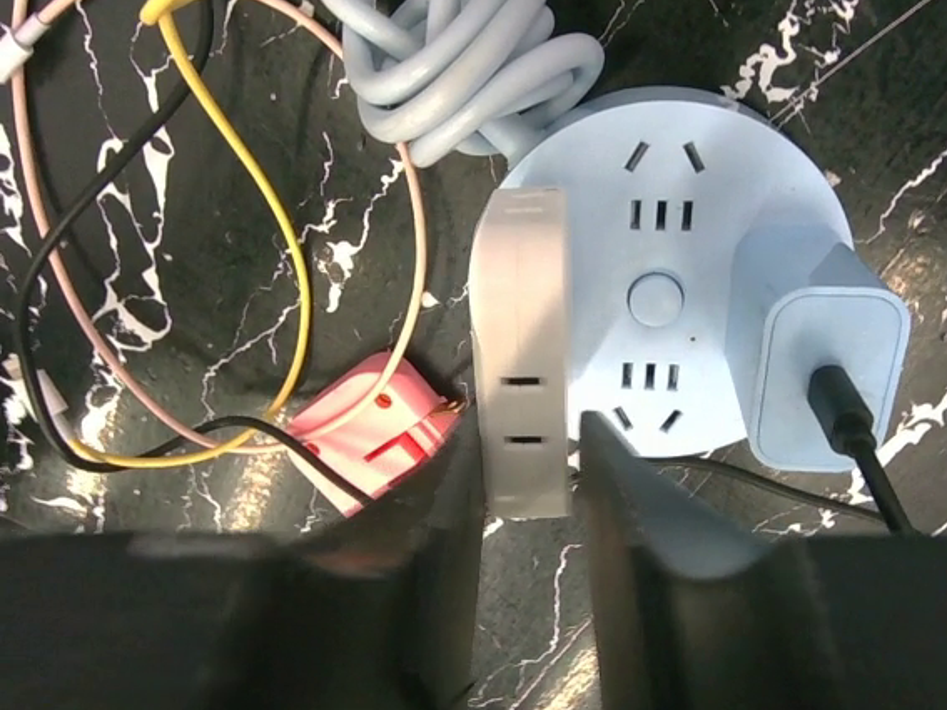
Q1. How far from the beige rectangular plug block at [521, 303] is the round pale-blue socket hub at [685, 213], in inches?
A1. 2.6

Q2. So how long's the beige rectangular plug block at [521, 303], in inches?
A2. 2.6

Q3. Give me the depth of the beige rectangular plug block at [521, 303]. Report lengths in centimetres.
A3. 11.4

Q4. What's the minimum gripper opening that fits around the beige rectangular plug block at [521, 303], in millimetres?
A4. 17

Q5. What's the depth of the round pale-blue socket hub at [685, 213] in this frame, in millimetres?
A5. 161

